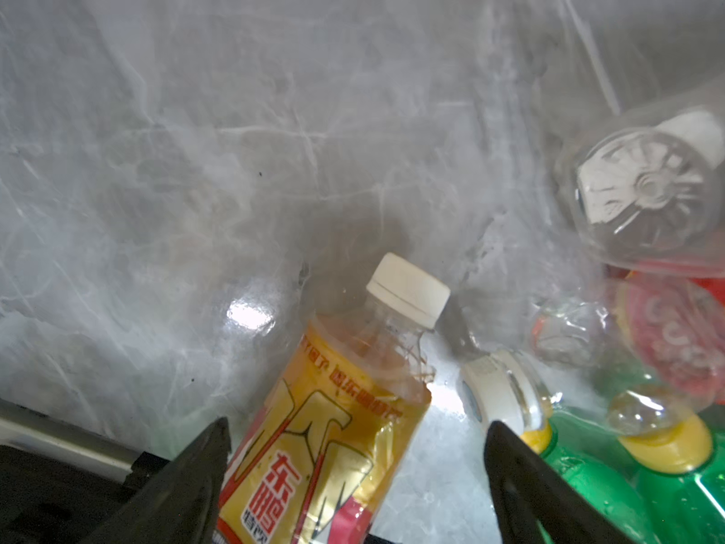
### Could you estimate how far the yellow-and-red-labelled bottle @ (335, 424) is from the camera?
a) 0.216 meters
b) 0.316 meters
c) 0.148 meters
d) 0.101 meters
d

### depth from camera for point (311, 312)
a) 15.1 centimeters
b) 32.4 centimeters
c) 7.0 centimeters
a

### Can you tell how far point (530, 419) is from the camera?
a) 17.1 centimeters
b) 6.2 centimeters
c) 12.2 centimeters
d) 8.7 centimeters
c

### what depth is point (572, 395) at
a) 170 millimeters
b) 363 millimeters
a

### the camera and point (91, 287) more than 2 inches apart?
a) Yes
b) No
a

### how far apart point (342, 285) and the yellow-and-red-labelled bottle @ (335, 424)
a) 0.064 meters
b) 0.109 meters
a

